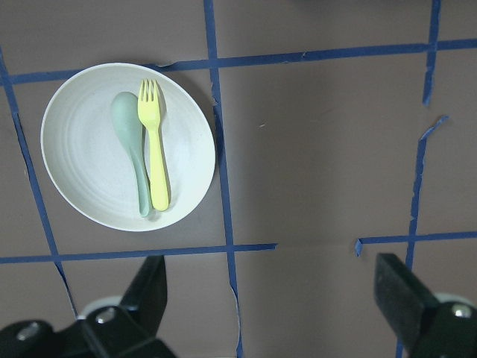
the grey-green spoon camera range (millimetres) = 397
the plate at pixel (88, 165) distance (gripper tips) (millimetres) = 338
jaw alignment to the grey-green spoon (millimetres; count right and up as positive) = -149, 46
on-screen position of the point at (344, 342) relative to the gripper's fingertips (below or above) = below
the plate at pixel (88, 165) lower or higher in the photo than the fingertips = higher
